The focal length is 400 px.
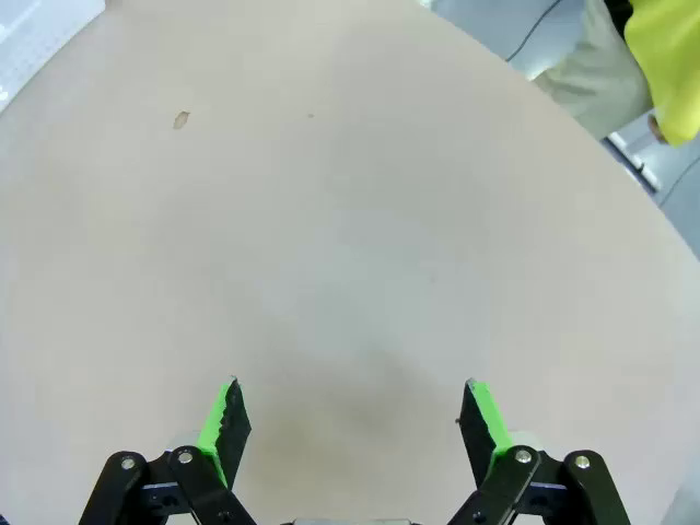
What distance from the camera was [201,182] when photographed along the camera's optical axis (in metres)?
0.254

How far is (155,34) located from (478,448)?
14.55 inches

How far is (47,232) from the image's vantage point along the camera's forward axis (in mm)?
230

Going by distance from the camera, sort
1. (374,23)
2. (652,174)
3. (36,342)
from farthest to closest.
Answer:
1. (652,174)
2. (374,23)
3. (36,342)

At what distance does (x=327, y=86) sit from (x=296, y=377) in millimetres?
212

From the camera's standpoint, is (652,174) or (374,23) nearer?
(374,23)

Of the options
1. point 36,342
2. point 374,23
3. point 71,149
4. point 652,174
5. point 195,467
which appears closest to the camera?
point 195,467

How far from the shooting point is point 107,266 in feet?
0.769

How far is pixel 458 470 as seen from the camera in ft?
0.807

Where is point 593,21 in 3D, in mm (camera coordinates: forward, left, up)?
(513, -436, 459)

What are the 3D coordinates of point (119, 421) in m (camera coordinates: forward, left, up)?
(0.219, 0.153, -0.096)

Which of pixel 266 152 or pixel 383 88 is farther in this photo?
pixel 383 88

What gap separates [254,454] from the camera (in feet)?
0.753

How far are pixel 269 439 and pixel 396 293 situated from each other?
0.125m

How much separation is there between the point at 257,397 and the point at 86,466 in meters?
0.139

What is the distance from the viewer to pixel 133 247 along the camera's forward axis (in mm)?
239

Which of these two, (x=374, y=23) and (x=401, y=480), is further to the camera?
(x=374, y=23)

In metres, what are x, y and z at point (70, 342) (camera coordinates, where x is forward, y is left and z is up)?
(0.222, 0.192, -0.046)

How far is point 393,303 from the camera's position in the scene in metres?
0.259

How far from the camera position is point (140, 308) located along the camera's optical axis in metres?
0.234

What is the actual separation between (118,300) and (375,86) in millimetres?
244

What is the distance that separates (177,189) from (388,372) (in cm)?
18.7

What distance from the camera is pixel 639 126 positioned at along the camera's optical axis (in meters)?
1.378
